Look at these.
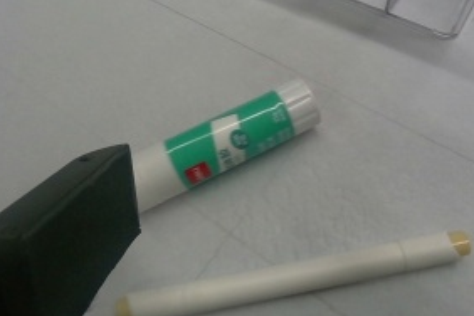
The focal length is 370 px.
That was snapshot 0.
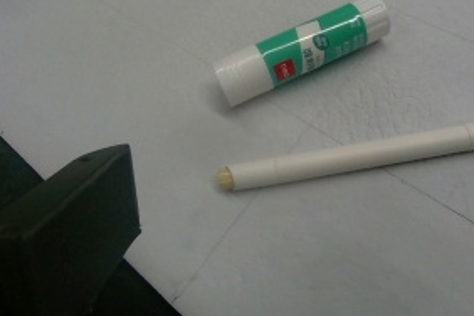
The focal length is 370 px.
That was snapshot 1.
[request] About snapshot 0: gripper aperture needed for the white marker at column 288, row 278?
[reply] Side to side, the width of the white marker at column 288, row 278 is about 1.2 centimeters.
